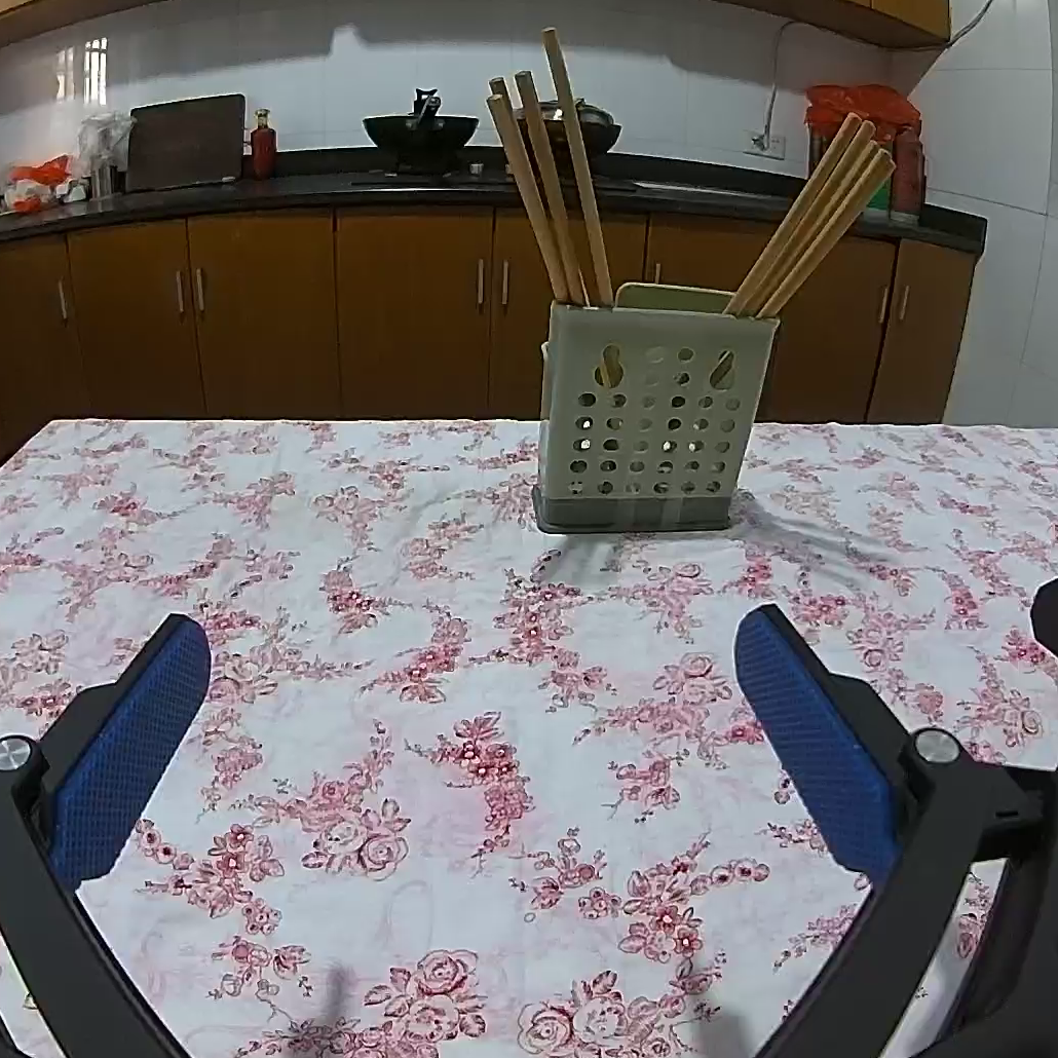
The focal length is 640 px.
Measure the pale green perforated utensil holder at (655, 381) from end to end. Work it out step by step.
Physical span ≈ 15.6 cm
Opposite edges: (646, 531), (664, 285)
Span in pixels = √((664 − 646)² + (531 − 285)²) = 247 px
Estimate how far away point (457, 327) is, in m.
1.539
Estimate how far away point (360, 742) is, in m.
0.239
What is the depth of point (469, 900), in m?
0.174
